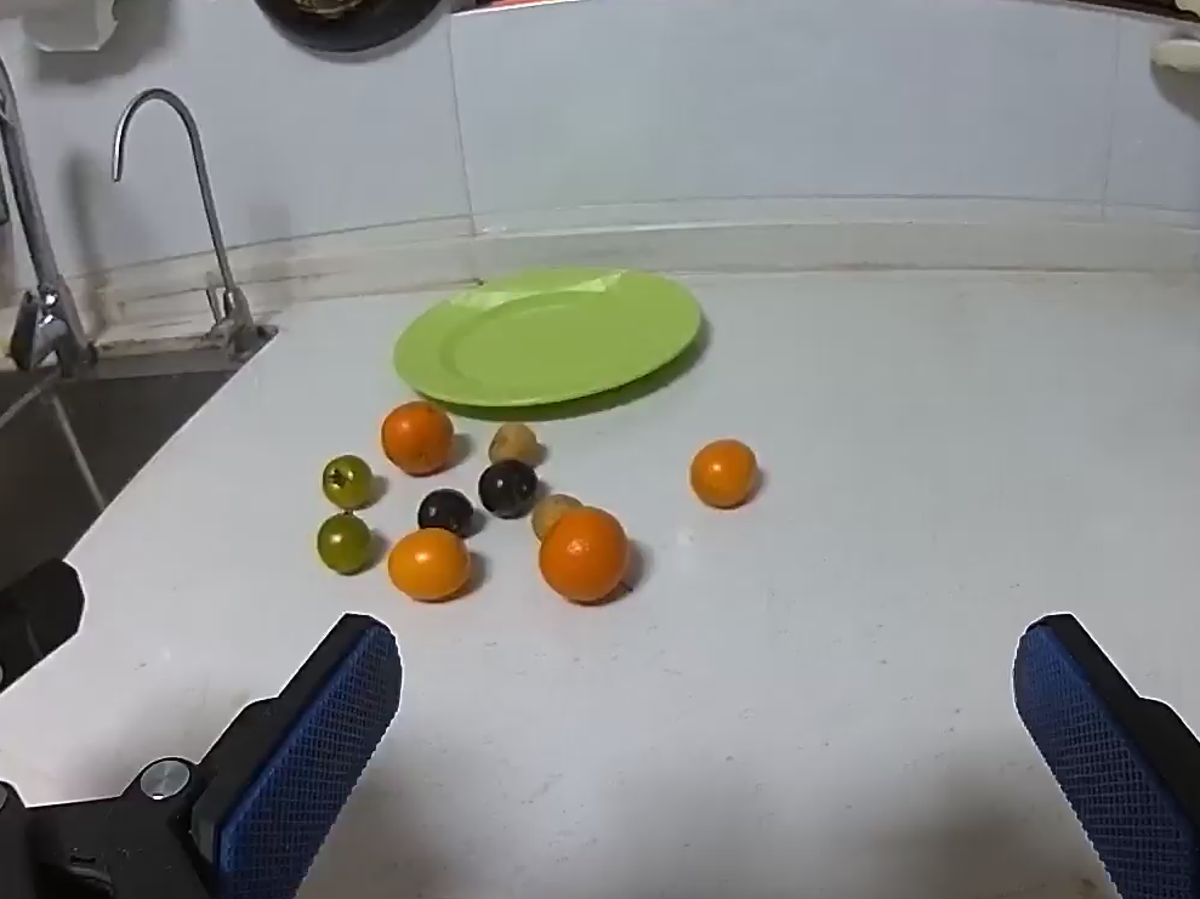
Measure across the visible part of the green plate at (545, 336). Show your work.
Real span ≈ 21.9 cm
Opposite edges: (394, 352), (700, 321)
Apparent span = √((700 - 394)² + (352 - 321)²) = 308 px
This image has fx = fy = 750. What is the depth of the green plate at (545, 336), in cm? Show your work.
Depth = focal length · real span / apparent span = 750 · 21.9 / 308 = 53.3 cm
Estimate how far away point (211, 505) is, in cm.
37.5
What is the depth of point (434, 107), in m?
0.588
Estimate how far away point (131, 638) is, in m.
0.276
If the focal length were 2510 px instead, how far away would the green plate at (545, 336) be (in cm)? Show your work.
Depth = focal length · real span / apparent span = 2510 · 21.9 / 308 = 178.5 cm
